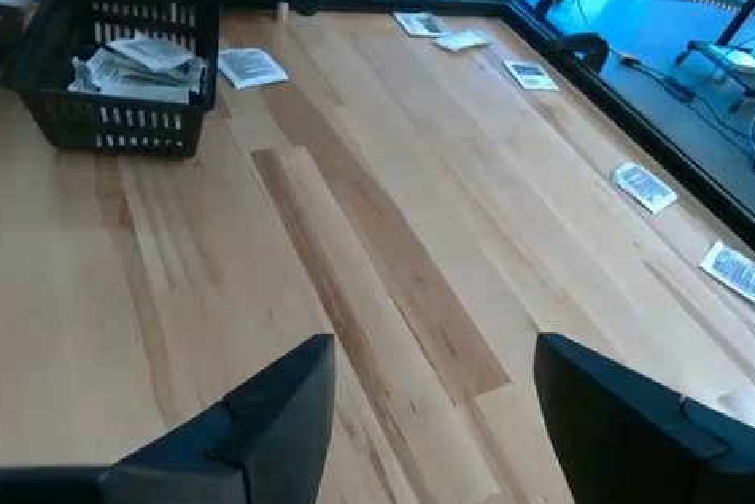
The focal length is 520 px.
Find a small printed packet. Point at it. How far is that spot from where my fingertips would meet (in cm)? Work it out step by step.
Where the fingertips would meet: pixel (446, 351), depth ≈ 10.9 cm
Small printed packet: pixel (647, 189), depth ≈ 49.0 cm
Ahead = object depth - fingertip depth = 49.0 - 10.9 = 38.1 cm
Right of the fingertips ≈ 22.9 cm
Down from the fingertips ≈ -8.9 cm
Total distance = sqrt(ahead^2 + right^2 + down^2) = sqrt(38.1^2 + 22.9^2 + (-8.9)^2) = 45.3 cm
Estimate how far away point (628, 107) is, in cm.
56.8
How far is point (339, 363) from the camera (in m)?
0.286
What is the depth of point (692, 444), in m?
0.061
